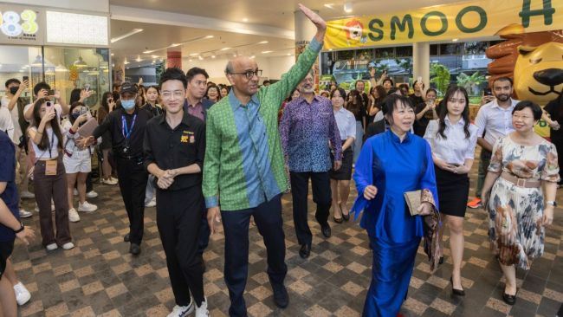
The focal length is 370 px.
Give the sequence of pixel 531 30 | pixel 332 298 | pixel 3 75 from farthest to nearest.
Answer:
pixel 3 75 → pixel 531 30 → pixel 332 298

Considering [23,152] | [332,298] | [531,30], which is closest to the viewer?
[332,298]

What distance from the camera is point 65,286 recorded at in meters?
3.03

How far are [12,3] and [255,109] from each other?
6.85m

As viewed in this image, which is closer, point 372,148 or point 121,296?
point 372,148

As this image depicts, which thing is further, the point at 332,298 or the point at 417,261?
the point at 417,261

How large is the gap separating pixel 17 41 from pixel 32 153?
3444 mm

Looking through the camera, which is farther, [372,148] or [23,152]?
[23,152]

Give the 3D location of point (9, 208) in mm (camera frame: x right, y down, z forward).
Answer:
(-1526, 280, 2098)

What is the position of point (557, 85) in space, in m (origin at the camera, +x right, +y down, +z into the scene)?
(3.78, -1.00, 5.11)

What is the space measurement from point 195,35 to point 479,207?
39.6ft

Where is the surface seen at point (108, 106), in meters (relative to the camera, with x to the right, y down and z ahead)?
(-2.79, -0.83, 6.02)

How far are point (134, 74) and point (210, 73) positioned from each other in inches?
402

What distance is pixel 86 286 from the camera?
9.93 feet

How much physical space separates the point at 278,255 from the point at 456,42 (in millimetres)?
16569

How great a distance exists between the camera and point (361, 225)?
7.82ft

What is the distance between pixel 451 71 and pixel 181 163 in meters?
17.1

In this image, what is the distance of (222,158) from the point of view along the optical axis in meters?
2.30

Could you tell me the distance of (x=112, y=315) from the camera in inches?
103

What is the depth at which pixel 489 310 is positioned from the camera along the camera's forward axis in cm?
259

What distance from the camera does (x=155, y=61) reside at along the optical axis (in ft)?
85.8

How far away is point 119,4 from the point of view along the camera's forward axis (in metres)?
10.1

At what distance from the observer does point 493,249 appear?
9.11ft
